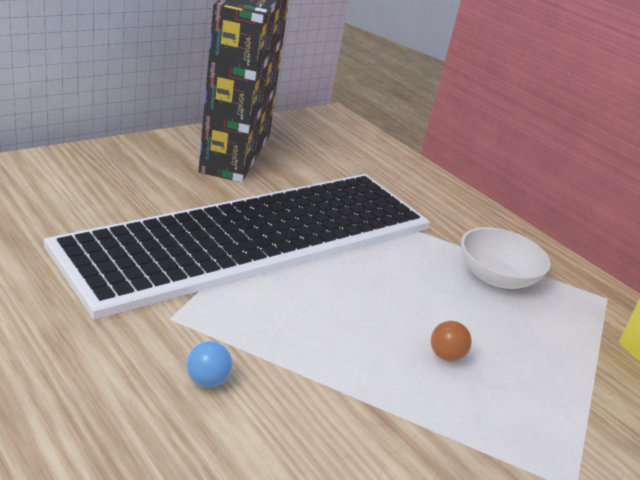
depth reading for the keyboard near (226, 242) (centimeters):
82.4
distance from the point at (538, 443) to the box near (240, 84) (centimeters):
52.3
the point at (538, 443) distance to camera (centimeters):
66.8
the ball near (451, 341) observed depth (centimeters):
71.8
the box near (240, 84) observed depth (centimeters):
90.9
